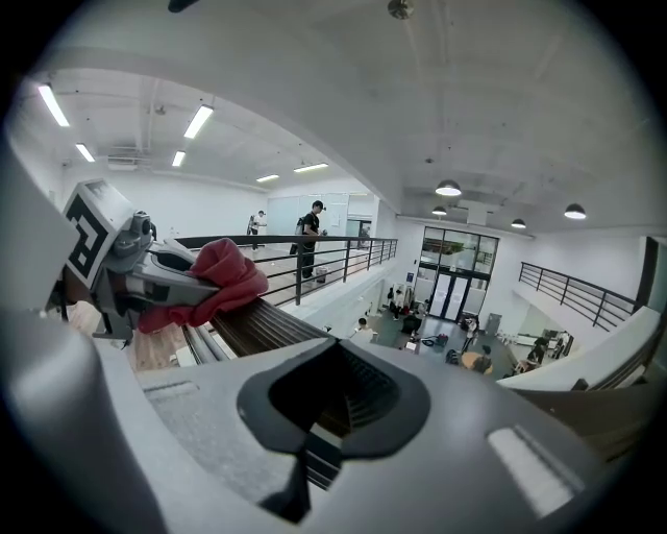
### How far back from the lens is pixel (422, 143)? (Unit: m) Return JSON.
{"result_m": 2.98}

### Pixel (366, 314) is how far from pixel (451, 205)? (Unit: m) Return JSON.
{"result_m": 4.89}

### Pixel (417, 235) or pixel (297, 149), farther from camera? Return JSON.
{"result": "pixel (417, 235)"}

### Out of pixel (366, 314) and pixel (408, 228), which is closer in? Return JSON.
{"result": "pixel (366, 314)"}

